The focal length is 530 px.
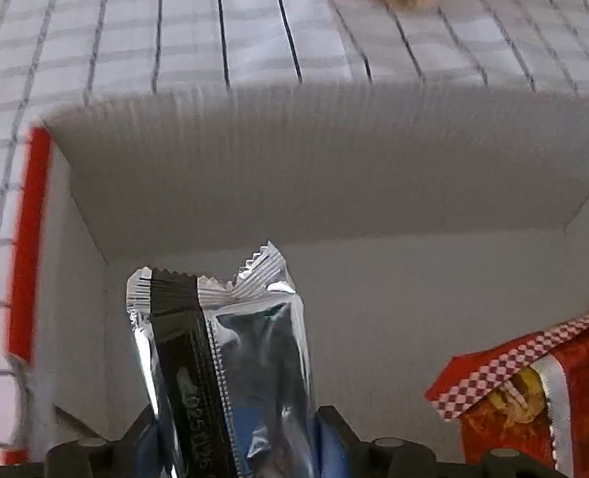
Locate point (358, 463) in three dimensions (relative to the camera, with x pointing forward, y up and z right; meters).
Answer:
(0.100, -0.045, 0.014)

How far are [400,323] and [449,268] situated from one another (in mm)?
44

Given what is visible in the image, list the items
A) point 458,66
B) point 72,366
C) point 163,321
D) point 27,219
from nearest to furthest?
point 163,321 < point 27,219 < point 72,366 < point 458,66

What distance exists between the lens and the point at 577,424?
150 millimetres

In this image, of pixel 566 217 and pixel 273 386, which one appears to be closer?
pixel 273 386

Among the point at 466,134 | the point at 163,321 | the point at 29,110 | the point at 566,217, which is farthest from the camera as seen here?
the point at 29,110

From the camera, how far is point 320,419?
0.13 m

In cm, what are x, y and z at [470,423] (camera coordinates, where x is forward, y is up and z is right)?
(15.8, -5.8, 5.8)

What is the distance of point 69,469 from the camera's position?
79 mm

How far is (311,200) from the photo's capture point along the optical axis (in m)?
0.24

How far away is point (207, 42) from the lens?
1.167ft

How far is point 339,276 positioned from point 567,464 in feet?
0.49

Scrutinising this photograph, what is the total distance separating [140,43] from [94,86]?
2.02 inches

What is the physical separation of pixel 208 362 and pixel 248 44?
0.916 ft

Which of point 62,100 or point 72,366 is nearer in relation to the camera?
point 72,366

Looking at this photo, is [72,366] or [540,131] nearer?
[72,366]

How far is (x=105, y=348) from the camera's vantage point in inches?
9.31

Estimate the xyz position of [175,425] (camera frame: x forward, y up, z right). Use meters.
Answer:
(0.125, -0.047, -0.030)

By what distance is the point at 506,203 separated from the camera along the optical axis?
0.27 meters

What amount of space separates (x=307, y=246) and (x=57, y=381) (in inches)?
5.92

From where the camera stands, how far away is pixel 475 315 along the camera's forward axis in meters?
0.27

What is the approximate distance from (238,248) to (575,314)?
0.632ft

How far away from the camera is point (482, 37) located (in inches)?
15.15
